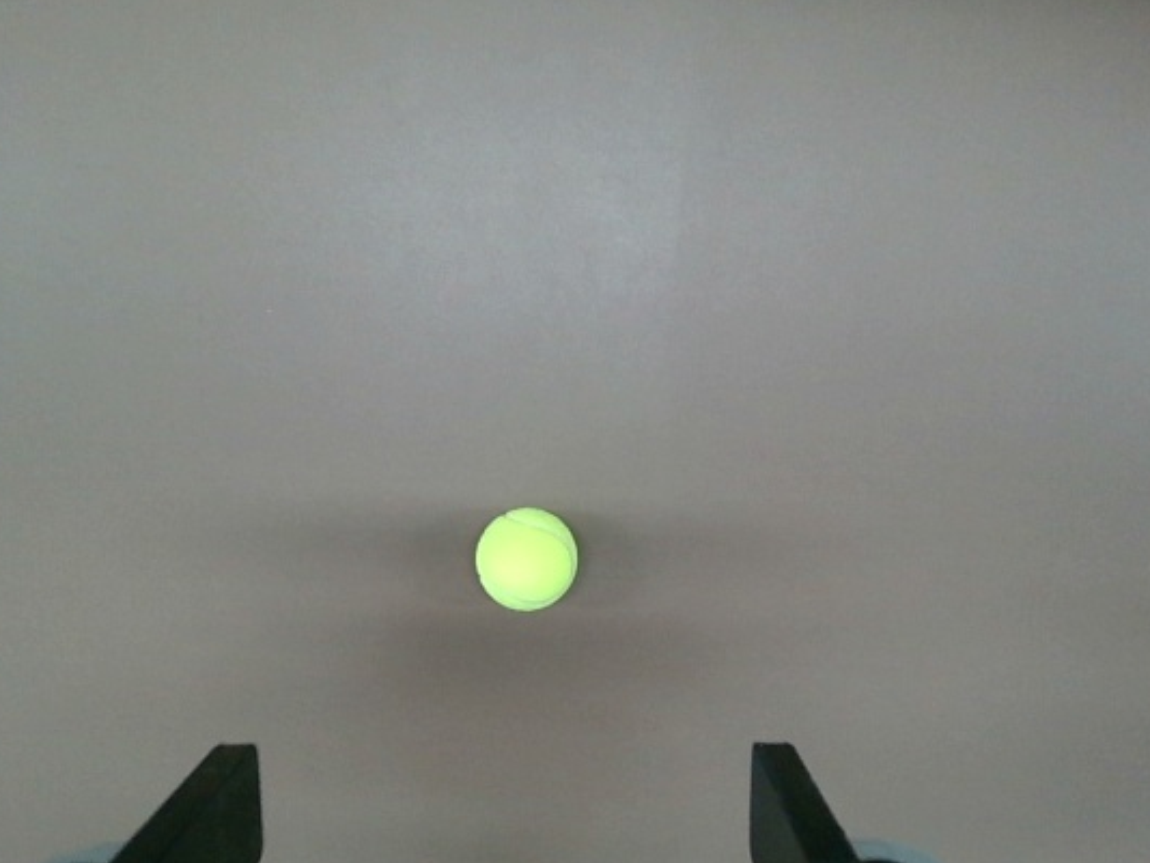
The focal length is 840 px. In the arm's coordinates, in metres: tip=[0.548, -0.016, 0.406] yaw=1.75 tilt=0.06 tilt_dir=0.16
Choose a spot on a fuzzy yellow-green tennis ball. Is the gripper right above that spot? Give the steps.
Fuzzy yellow-green tennis ball: at (526, 549)
Where the gripper would land: (545, 449)
Error right in the picture ≈ -0.011 m
Error up in the picture ≈ -0.050 m
Picture right, in the arm's axes = (cos(yaw), sin(yaw)) = (cos(1.75), sin(1.75)) = (-0.178, 0.984)
Picture up, in the arm's axes = (-sin(yaw), cos(yaw)) = (-0.984, -0.178)
Move = error right × picture right + error up × picture up = -0.011 × (-0.178, 0.984) + (-0.050) × (-0.984, -0.178) = (0.051, -0.002) m
Goal = tip + move = (0.548, -0.016) + (0.051, -0.002) = (0.599, -0.018) m
Length of the move = √(0.051² + (-0.002)²) = 0.051 m
Lined up (within 0.02 m)? 0.051 ≥ 0.02, so no
